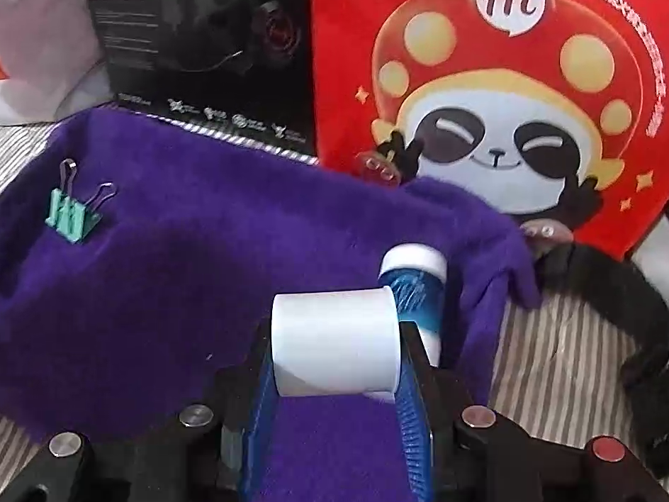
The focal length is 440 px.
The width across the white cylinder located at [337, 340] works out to 3 cm.
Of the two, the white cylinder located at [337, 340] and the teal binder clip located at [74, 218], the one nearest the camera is the white cylinder.
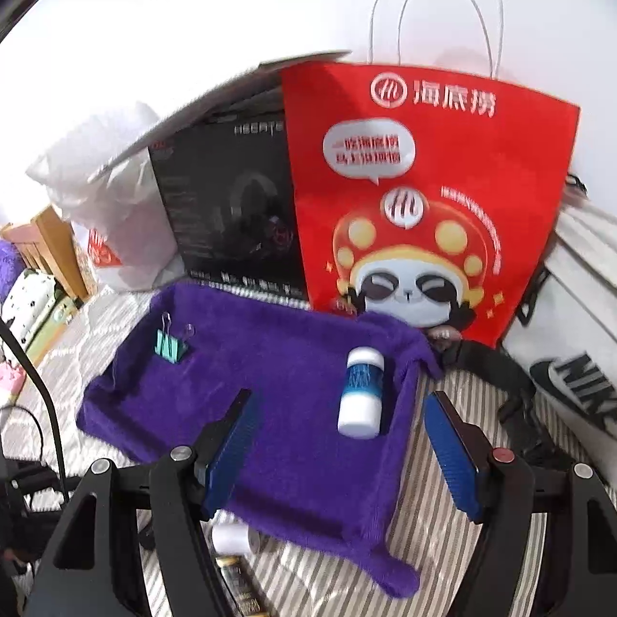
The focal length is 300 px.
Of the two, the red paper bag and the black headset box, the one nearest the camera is the red paper bag.
